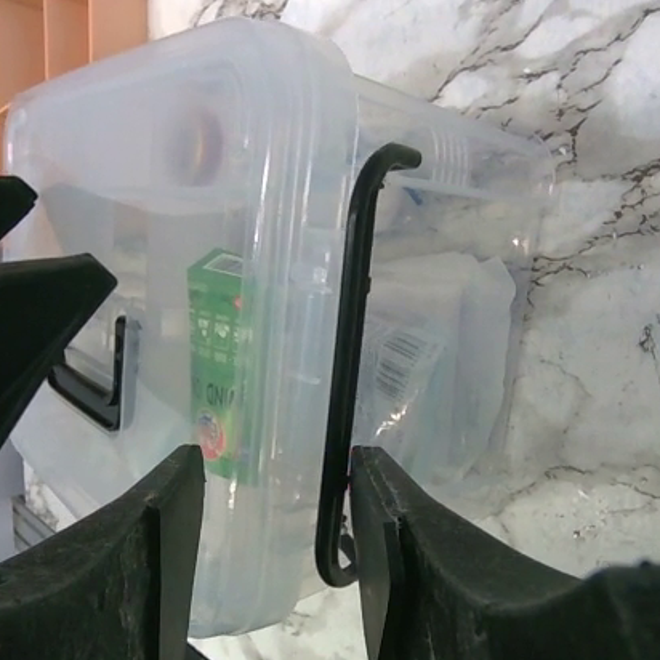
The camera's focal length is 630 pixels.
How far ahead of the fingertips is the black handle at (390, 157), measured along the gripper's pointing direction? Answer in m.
0.055 m.

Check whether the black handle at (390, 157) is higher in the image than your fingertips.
Yes.

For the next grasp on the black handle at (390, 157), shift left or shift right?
Right.

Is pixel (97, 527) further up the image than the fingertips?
No.

